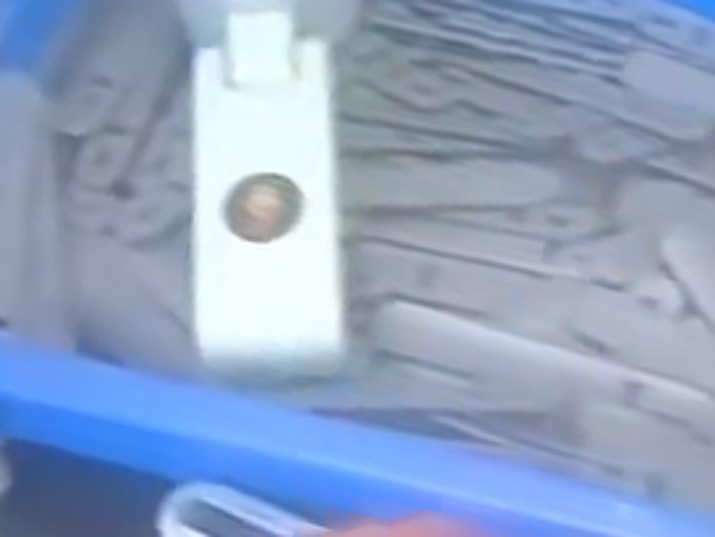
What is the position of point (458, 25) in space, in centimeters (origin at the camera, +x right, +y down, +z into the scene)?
(3.2, -7.7, 51.9)

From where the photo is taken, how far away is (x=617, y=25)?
0.514 metres

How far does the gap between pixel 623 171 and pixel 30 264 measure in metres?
0.176

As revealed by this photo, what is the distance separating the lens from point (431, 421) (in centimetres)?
43.3

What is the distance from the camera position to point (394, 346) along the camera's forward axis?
45.3 cm

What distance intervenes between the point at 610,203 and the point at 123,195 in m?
0.144

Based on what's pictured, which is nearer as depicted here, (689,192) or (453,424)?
(453,424)

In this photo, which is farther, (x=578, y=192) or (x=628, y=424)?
(x=578, y=192)

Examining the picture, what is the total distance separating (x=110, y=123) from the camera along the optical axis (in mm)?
505

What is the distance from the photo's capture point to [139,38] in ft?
1.722

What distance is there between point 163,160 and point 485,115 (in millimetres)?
99

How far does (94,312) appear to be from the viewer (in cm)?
46.3

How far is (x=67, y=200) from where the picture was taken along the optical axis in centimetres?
48.5

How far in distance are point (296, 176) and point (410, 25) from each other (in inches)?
3.59

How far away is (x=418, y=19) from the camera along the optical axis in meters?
0.520

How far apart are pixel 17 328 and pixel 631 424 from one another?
0.578ft

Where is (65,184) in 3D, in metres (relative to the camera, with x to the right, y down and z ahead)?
(-0.086, -0.025, 0.487)

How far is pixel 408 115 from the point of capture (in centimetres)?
50.1

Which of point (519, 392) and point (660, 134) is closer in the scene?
point (519, 392)

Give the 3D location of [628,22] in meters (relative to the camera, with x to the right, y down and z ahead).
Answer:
(0.086, -0.078, 0.514)

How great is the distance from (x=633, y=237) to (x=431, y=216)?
2.39 inches
